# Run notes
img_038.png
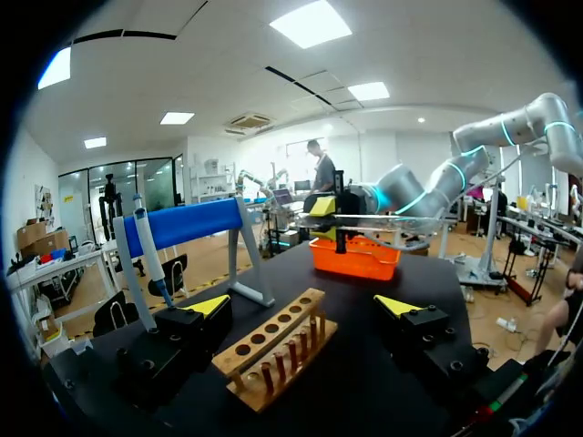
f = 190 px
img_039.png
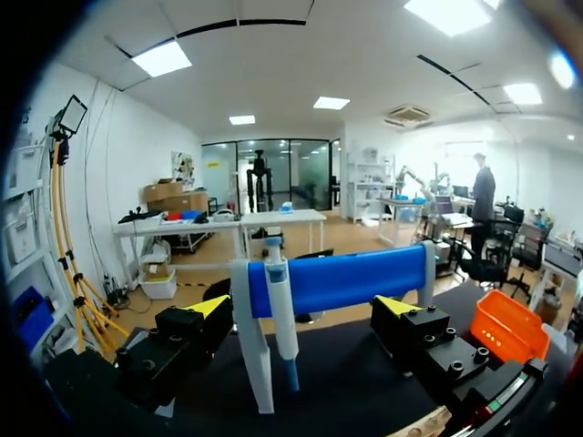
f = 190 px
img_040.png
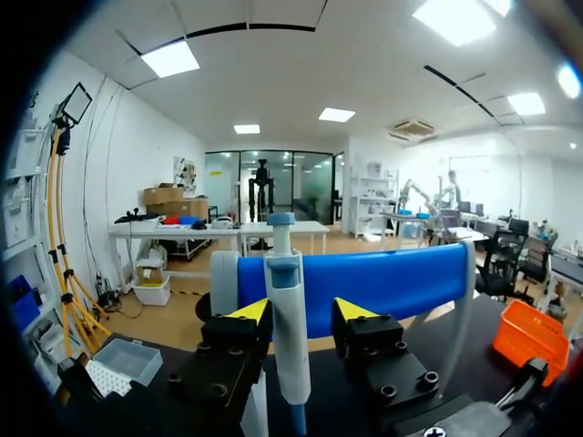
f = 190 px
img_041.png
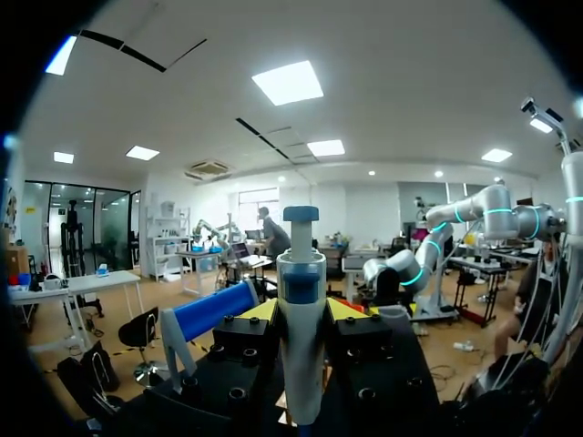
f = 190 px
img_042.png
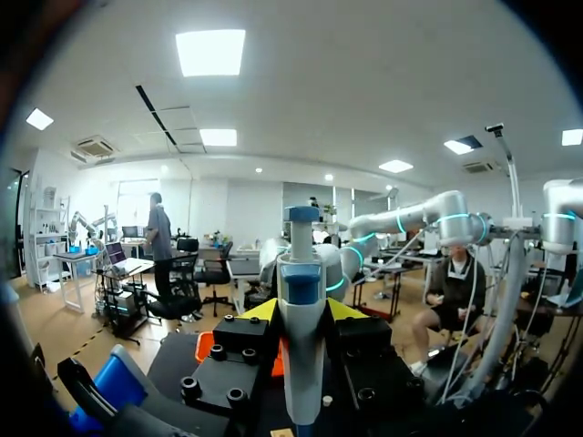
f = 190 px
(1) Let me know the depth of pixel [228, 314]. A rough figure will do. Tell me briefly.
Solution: 7 feet, roughly.
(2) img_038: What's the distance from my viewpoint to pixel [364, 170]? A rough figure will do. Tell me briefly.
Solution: The depth is 16 feet.
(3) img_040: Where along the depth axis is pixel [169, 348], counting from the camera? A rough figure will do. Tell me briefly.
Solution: I'd say 1 foot.
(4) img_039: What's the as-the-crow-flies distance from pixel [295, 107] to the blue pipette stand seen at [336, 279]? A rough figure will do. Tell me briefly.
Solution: They're about 14 feet apart.
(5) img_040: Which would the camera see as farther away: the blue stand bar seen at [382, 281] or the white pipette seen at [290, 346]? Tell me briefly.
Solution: The blue stand bar.
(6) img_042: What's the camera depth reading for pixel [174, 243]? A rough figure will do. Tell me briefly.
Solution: Its depth is about 12 feet.
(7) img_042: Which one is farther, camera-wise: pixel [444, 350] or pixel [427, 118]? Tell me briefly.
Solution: Pixel [427, 118].
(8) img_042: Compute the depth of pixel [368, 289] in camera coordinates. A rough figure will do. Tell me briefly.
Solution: I'd say 12 feet.
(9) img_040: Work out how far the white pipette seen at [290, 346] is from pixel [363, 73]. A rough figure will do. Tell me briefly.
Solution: Somewhere around 9 feet.
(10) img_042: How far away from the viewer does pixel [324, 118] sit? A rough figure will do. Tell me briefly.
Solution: Maybe 8 feet.
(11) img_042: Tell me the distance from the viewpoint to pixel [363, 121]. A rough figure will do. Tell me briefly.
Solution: Its depth is about 8 feet.
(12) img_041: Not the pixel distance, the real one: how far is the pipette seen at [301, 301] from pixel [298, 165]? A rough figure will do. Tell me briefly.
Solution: About 14 feet, straight-line.
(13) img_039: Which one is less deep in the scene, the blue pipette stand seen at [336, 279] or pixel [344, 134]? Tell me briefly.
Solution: It's the blue pipette stand seen at [336, 279].
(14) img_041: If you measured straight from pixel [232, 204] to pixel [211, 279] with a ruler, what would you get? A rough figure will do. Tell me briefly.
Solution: Close to 10 feet.
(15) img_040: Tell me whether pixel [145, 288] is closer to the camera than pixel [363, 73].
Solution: yep
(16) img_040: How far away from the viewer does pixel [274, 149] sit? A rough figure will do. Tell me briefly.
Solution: 18 feet, roughly.
